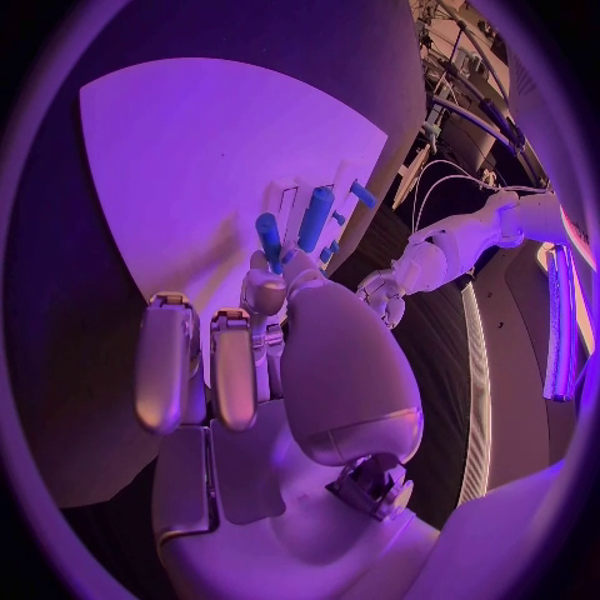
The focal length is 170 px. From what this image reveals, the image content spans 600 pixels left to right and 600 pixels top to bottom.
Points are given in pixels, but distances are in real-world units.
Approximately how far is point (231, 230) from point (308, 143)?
0.298ft

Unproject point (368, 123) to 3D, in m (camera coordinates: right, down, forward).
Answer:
(0.099, -0.193, 0.167)

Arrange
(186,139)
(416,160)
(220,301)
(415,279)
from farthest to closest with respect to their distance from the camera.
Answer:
(416,160) > (415,279) > (220,301) > (186,139)

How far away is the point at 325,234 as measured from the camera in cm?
27.8

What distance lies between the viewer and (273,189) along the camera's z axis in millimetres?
126

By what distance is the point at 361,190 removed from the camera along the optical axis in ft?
0.752

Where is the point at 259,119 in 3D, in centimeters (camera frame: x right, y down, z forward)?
(-2.2, -9.0, 8.0)

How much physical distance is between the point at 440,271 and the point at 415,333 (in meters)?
1.179

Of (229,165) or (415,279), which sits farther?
(415,279)

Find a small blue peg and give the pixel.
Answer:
[268,239]

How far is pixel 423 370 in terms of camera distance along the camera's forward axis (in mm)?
1033

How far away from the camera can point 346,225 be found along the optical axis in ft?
1.319

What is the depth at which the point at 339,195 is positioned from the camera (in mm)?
227

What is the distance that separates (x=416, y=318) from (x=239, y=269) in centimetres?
160.4

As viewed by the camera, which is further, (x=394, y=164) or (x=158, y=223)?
(x=394, y=164)

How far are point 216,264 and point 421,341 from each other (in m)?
1.565

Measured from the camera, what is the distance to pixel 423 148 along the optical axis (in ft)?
3.037

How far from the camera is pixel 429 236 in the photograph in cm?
30.7
